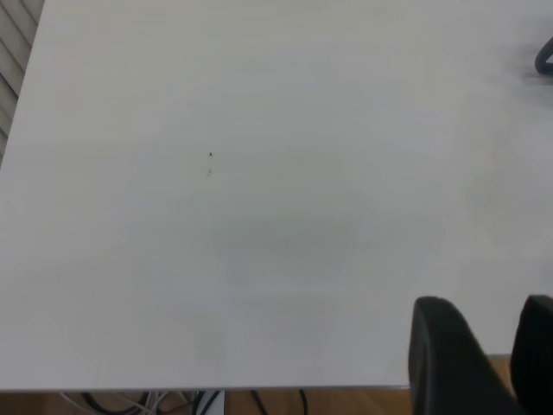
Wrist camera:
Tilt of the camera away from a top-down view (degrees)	27
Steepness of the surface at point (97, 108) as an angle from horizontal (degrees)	0
